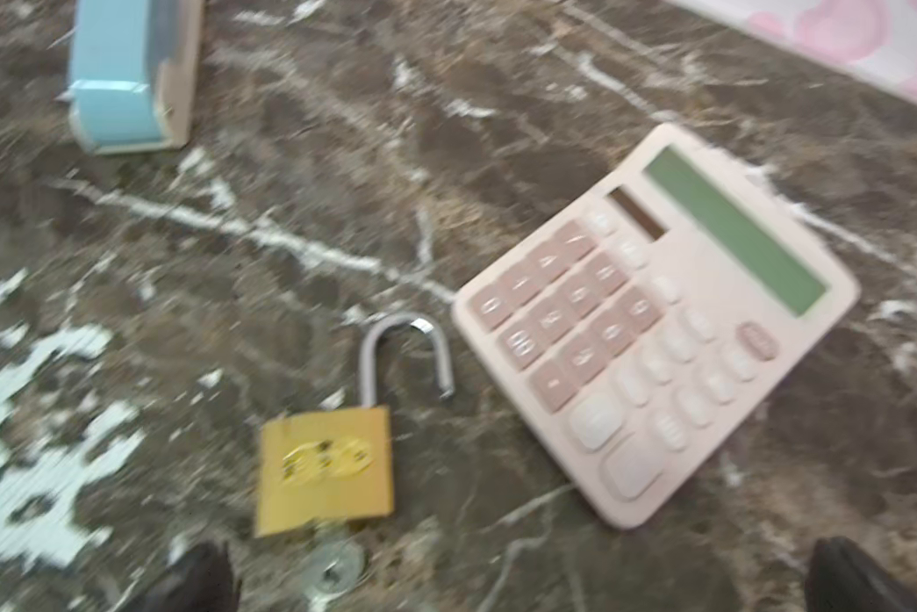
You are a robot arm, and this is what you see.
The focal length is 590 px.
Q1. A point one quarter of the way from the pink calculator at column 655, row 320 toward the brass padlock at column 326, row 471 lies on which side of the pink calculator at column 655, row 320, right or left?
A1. left

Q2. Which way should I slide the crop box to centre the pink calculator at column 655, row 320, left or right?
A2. right

